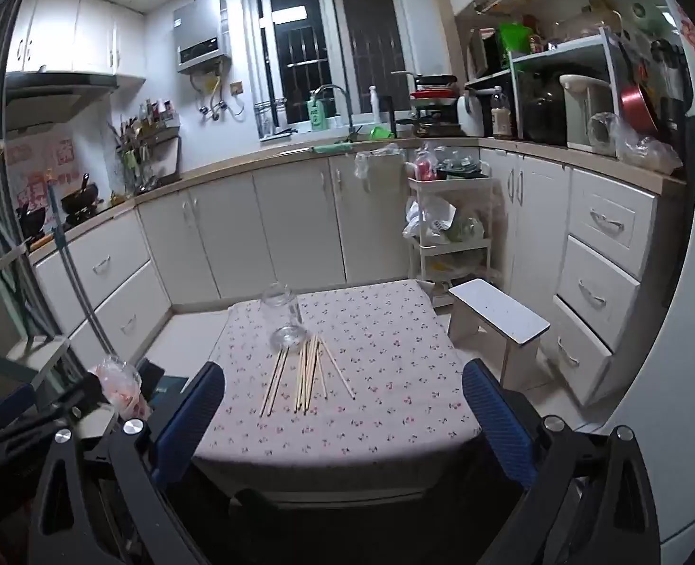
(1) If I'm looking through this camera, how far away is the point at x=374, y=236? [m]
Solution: 1.43
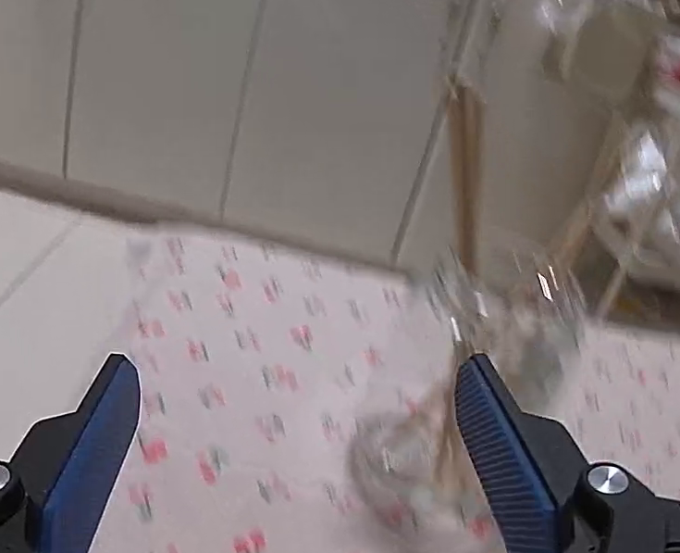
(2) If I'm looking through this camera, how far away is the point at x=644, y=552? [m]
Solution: 0.06
